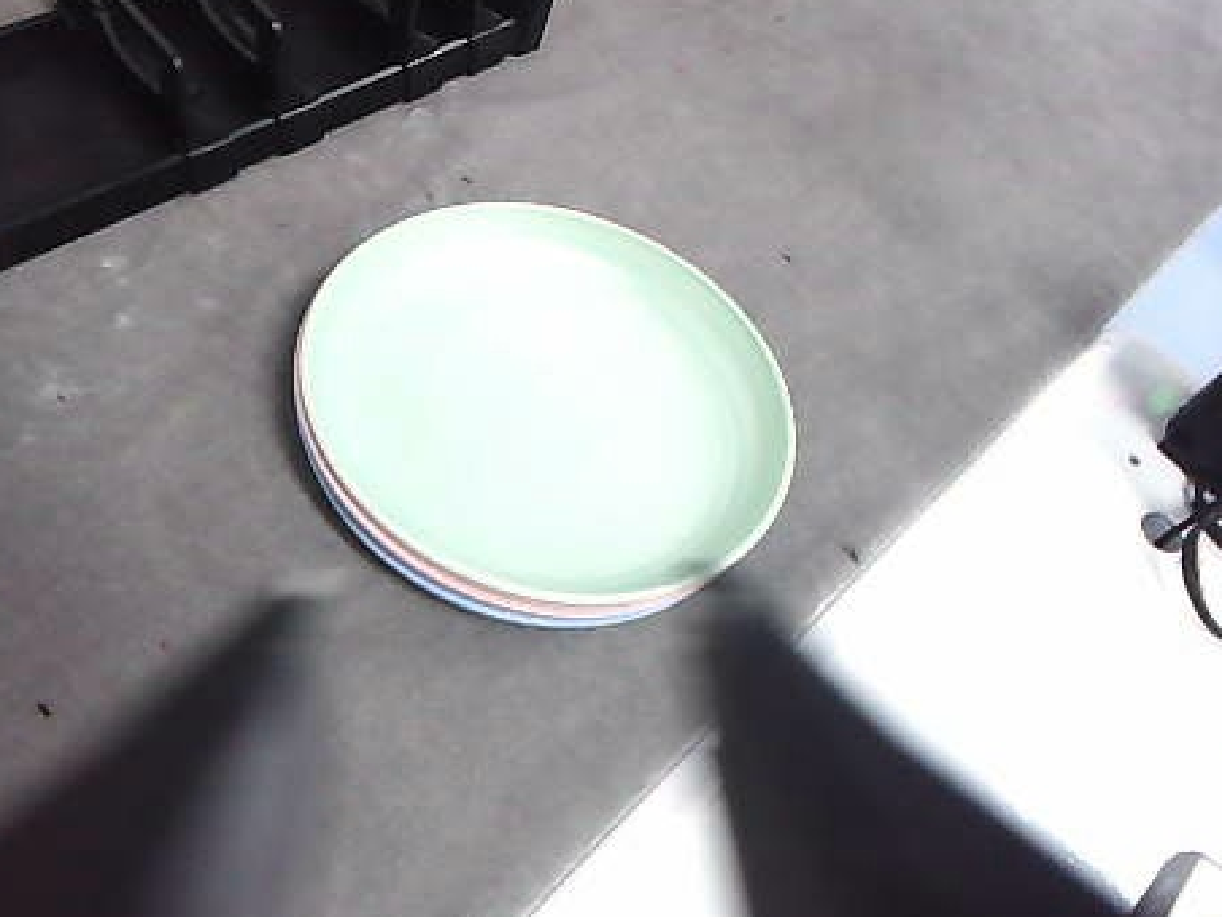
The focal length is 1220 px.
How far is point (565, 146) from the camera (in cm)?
62.8
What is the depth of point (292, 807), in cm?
9.8
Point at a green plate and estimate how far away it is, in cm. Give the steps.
Position in the image: (546, 403)
Opposite edges: (319, 289), (773, 516)
Size in pixels = sqrt((773 - 319)^2 + (516 - 289)^2) = 508 px
True size ≈ 20.7 cm
Depth = focal length * true size / size in pixels = 1220 * 20.7 / 508 = 49.7 cm
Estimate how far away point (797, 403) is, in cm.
56.3
